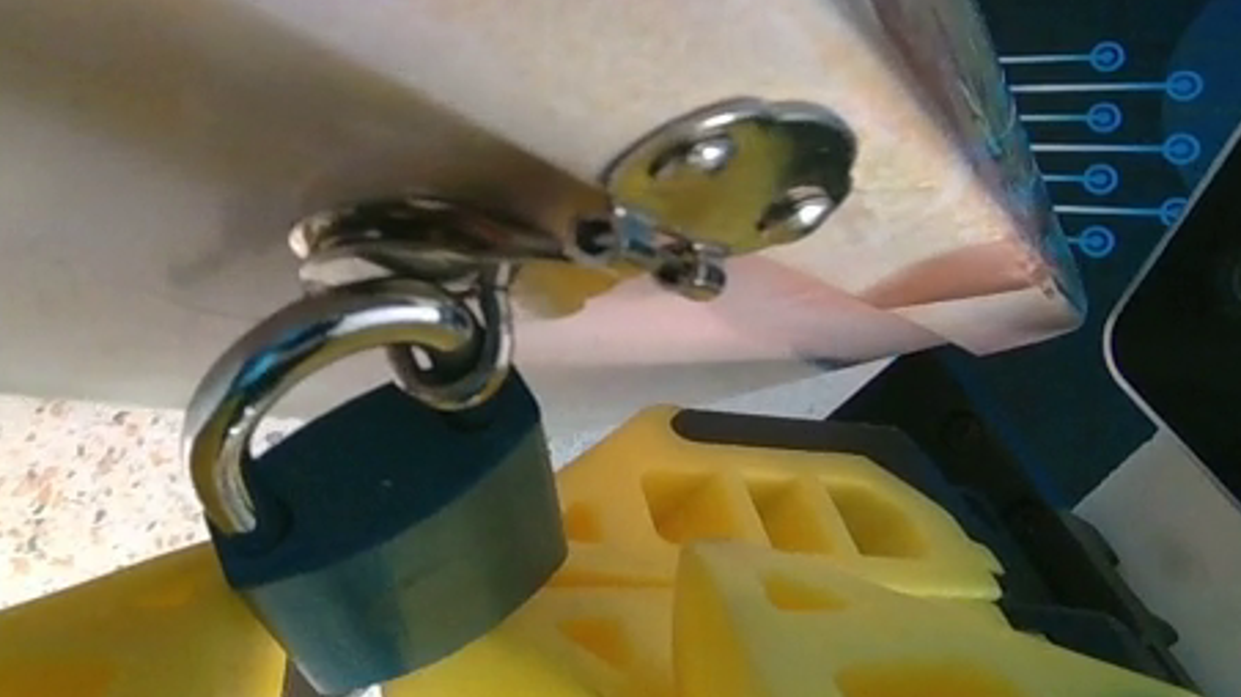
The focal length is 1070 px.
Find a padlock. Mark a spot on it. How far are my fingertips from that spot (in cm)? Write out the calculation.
Where the fingertips would meet: pixel (478, 594), depth ~ 9.3 cm
Padlock: pixel (399, 525), depth ~ 7.6 cm
Forward = object depth - fingertip depth = 7.6 - 9.3 = -1.7 cm
Right of the fingertips ~ -0.6 cm
Down from the fingertips ~ -1.1 cm
Total distance = sqrt(forward**2 + right**2 + down**2) = sqrt((-1.7)**2 + (-0.6)**2 + (-1.1)**2) = 2.1 cm
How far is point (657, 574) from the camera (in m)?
0.104
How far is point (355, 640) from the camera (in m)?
0.081
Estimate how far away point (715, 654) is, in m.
0.079
